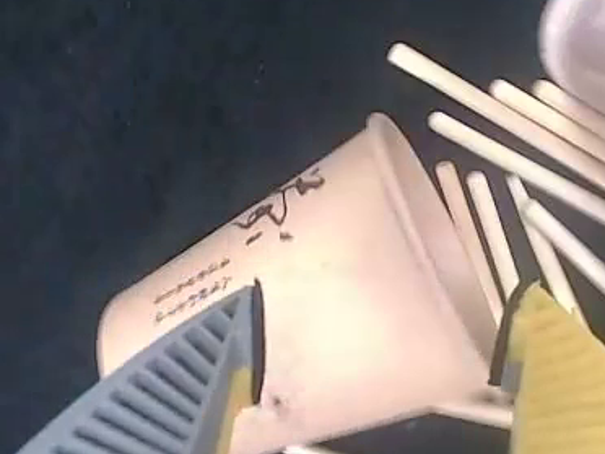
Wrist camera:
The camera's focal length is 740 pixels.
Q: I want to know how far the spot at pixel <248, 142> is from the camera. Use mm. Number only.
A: 204
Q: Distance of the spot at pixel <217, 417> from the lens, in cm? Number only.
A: 10.5
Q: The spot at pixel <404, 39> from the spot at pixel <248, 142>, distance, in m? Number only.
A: 0.051
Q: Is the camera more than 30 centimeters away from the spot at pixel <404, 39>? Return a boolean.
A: false
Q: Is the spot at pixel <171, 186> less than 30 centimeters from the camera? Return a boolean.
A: true
